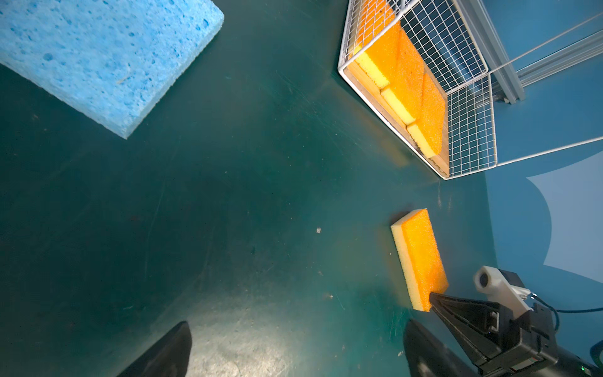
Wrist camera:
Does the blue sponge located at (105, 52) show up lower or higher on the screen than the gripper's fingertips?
higher
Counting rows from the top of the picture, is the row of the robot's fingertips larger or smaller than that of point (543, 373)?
smaller
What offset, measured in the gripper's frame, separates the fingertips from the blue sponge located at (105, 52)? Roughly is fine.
11 cm to the left, 10 cm up, 8 cm forward
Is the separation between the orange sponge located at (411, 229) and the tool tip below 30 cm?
yes
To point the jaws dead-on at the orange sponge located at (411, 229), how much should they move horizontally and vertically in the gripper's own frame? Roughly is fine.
15 cm to the right, 7 cm down
